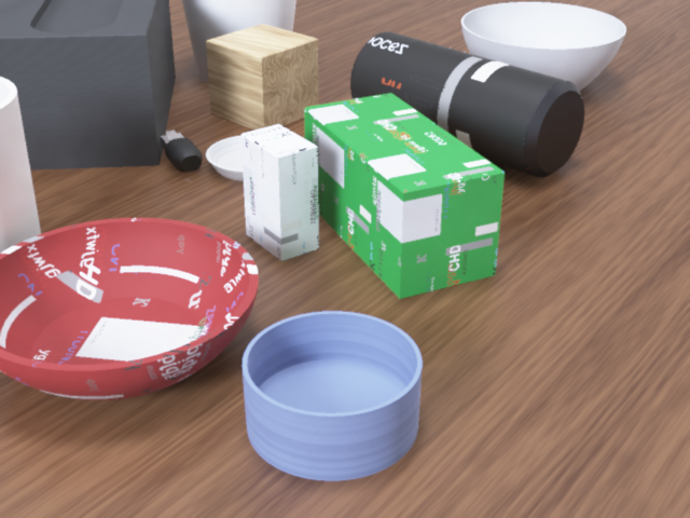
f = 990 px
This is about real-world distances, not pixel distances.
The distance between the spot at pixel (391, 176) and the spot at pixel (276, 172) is 0.054 m.
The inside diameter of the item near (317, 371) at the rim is 0.059 m.
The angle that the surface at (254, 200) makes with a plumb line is 0°.
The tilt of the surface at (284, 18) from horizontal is 82°.
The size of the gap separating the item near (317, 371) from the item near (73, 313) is 0.011 m.
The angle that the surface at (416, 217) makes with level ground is 90°.
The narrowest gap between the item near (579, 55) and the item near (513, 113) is 0.042 m.
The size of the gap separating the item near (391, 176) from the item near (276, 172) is 0.014 m.
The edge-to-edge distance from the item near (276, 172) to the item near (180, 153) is 0.077 m.
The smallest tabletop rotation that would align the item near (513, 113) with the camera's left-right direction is 44°.
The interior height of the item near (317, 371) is 0.021 m.
